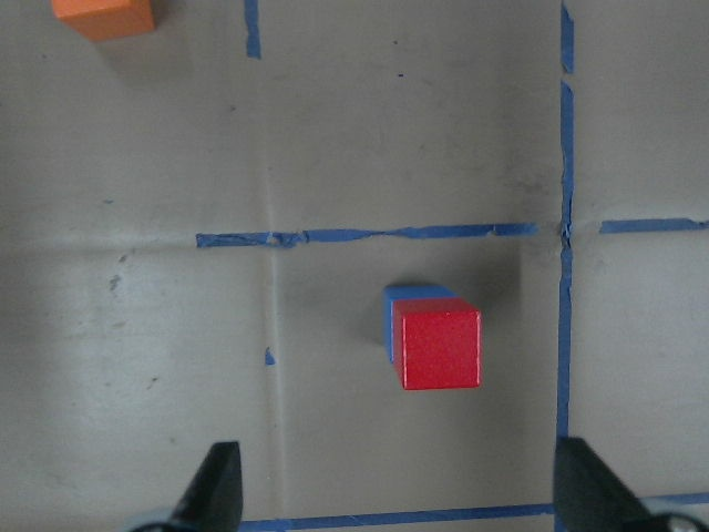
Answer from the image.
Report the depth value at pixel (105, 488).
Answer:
That's 41.9 centimetres.
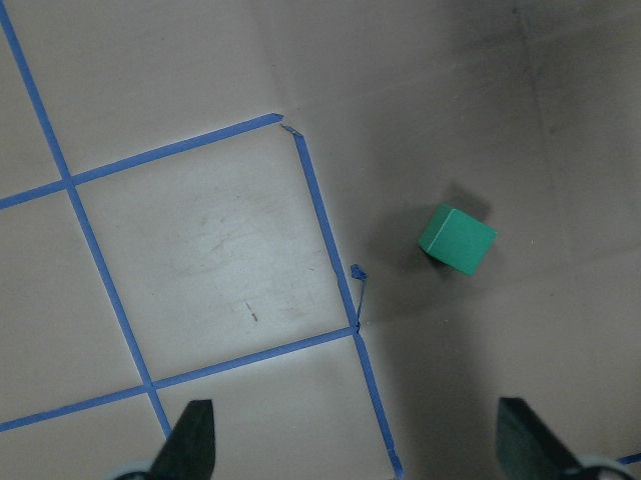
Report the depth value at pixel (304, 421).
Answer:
That's 52.3 centimetres.
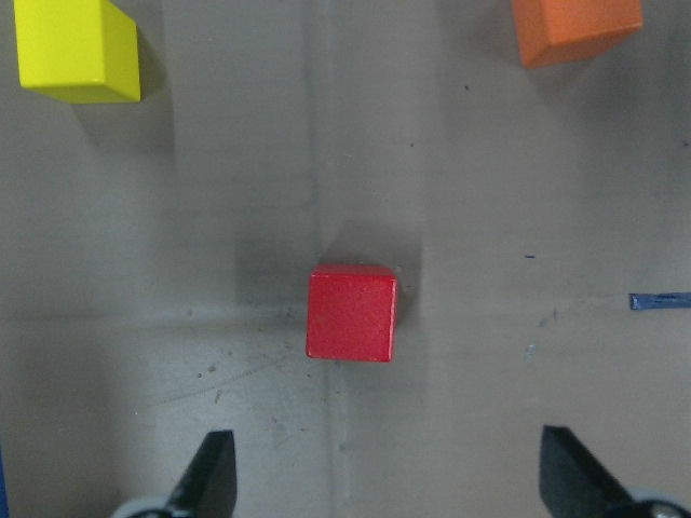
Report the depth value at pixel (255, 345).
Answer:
That's 33.5 centimetres.
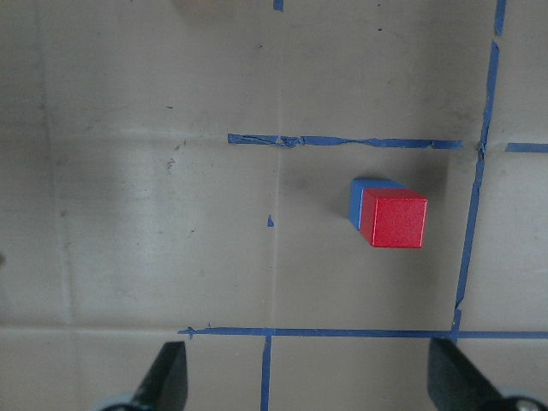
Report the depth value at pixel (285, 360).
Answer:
That's 51.1 centimetres.
